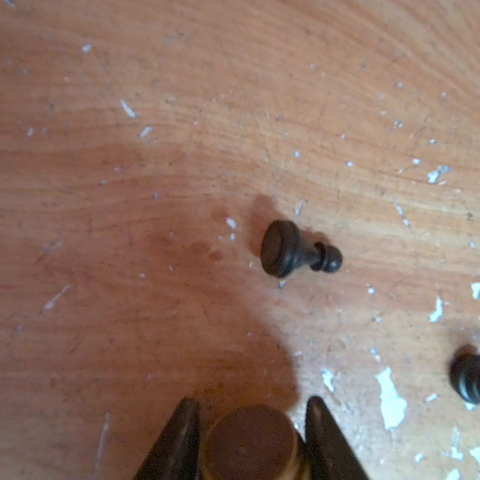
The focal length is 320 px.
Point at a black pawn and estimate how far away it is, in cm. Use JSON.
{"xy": [287, 251], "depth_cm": 8.6}
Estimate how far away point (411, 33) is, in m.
0.106
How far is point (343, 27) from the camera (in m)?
0.101
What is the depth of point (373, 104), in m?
0.104
